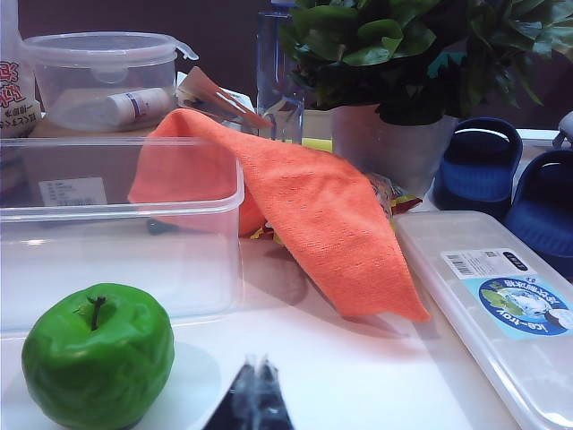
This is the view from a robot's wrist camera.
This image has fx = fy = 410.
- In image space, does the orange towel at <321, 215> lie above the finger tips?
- Yes.
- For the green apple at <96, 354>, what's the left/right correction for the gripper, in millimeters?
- Taken left-right from the claw, the green apple at <96, 354> is located 91 mm left.
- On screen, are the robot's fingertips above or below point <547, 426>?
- In the shot, the robot's fingertips are above point <547, 426>.
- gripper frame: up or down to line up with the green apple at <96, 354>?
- In gripper coordinates, pointing straight at the green apple at <96, 354> requires the gripper to move down.
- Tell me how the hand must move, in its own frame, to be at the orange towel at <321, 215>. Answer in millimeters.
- Measured from the fingertips in the end effector's frame, the orange towel at <321, 215> lies 29 mm right, 91 mm down and 218 mm forward.
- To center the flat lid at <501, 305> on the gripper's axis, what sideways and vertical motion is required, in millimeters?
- The alignment correction needed for the flat lid at <501, 305> in the end effector's frame is 163 mm right and 137 mm down.
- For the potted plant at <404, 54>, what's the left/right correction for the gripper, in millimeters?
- Taken left-right from the claw, the potted plant at <404, 54> is located 92 mm right.
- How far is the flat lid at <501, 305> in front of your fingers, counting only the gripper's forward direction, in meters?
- The forward distance from the fingertips along the tool axis to the flat lid at <501, 305> is 0.167 m.
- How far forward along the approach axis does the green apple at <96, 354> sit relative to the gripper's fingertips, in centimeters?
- Measured along the approach axis, the fingertips are short of the green apple at <96, 354> by 7.5 cm.
